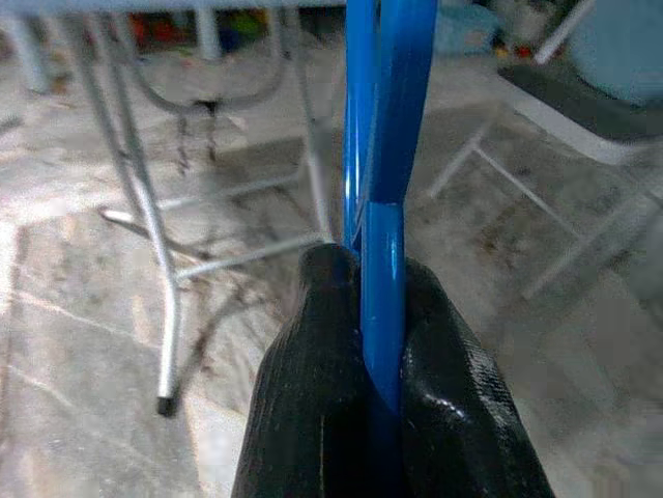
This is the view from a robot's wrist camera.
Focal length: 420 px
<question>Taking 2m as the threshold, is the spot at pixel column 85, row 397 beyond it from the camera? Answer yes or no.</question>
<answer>No</answer>
